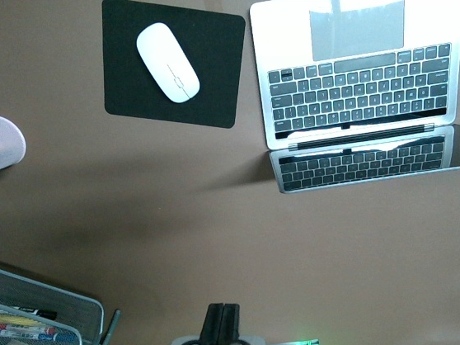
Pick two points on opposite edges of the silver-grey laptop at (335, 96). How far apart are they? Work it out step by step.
Real span ~ 30.3 cm
Edge pixels: (260, 96), (456, 96)
Span in pixels = 456 - 260 = 196 px
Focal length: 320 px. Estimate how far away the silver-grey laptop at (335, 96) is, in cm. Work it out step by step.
Depth = focal length * real span / span in pixels = 320 * 30.3 / 196 = 49.5 cm
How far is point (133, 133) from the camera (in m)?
0.52
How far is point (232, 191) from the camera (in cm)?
55.0
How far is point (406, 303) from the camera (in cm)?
63.3
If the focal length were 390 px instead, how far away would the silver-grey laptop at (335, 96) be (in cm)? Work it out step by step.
Depth = focal length * real span / span in pixels = 390 * 30.3 / 196 = 60.3 cm
